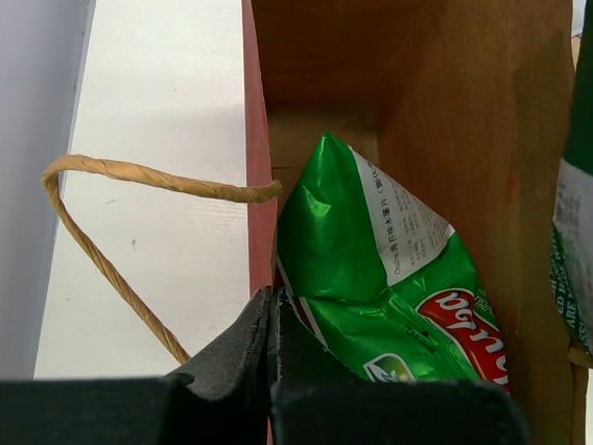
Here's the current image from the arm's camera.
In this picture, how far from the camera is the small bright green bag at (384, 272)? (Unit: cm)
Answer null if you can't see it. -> 17.9 centimeters
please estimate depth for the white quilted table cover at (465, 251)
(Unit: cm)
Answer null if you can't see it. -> null
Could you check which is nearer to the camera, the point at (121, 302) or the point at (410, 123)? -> The point at (410, 123)
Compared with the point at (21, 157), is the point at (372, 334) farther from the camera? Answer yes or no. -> No
